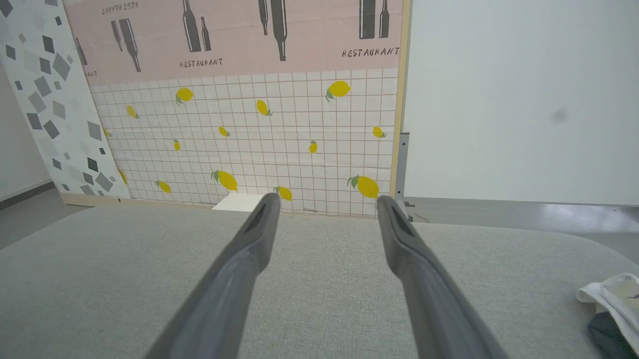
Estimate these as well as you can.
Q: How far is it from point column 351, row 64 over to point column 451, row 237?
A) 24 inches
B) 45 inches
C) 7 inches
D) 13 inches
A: A
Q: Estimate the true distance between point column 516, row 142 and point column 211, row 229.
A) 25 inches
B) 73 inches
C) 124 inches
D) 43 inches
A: D
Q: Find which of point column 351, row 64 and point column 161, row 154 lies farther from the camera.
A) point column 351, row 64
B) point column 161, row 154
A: B
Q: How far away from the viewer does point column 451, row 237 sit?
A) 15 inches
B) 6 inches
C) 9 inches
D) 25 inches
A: A
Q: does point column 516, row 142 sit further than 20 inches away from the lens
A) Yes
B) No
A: A
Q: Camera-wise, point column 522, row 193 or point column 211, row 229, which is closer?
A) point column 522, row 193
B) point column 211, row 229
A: B
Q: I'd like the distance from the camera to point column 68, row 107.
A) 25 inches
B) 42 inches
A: B
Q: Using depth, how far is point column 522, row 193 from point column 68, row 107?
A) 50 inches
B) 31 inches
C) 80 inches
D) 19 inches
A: C
